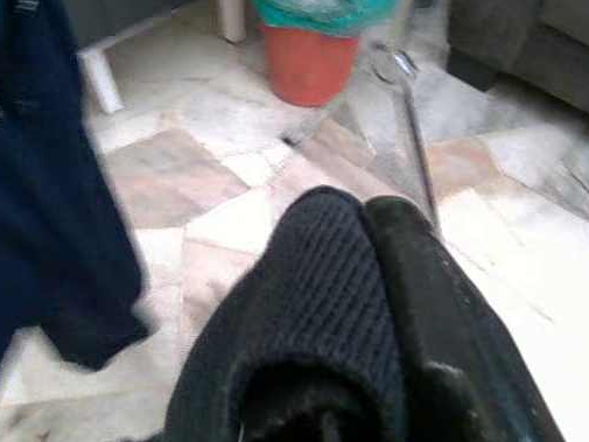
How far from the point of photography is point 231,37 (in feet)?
3.960

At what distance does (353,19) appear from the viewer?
0.877 metres

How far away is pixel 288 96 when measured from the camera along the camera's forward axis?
107.6 centimetres

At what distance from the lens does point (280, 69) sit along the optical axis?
1.029 metres

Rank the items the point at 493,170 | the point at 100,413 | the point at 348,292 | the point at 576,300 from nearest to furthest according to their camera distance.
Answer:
the point at 348,292, the point at 100,413, the point at 576,300, the point at 493,170

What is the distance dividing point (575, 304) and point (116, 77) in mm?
1065

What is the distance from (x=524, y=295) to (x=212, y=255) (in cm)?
55.2

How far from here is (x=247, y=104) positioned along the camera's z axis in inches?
42.77

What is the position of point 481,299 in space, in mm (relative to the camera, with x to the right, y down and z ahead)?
(28, 12, 72)

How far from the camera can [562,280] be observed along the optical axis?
0.857 meters

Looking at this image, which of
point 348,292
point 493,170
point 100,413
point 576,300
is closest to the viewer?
point 348,292

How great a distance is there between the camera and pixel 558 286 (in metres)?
0.851

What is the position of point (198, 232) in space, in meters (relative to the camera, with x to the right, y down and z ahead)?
(-0.176, 0.022, 0.878)

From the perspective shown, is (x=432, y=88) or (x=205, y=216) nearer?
(x=205, y=216)

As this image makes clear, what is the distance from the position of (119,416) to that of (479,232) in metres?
0.699

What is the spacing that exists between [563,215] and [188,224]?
0.727 m

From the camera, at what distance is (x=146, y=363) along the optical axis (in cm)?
73.0

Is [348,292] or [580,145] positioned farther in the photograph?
[580,145]

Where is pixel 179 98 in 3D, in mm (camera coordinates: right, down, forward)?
(-262, -278, 1087)

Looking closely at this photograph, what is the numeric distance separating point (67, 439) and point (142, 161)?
53.1cm

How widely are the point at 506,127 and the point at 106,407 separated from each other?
98.0 centimetres

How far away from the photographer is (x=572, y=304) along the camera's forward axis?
2.725ft
